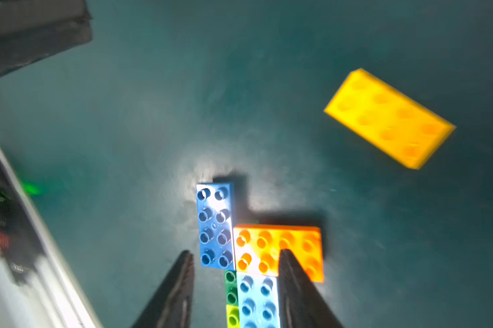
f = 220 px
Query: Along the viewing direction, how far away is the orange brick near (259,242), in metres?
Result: Approximately 0.17 meters
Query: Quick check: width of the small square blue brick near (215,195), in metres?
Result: Approximately 0.03 meters
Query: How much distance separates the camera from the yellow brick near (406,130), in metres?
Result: Approximately 0.15 meters
